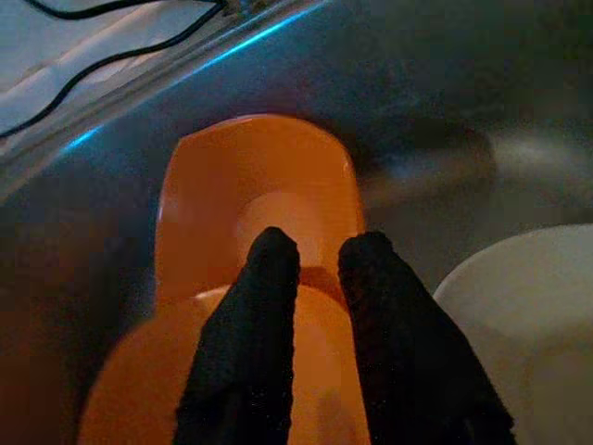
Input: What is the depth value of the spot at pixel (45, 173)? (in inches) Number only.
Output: 11.3
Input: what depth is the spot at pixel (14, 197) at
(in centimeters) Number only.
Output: 27.8
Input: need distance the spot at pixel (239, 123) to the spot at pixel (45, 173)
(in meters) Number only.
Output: 0.157
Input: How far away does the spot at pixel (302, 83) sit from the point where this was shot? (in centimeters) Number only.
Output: 26.7
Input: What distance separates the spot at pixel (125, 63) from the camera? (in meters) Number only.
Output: 0.325
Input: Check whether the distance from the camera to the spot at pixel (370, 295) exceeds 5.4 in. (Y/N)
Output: N
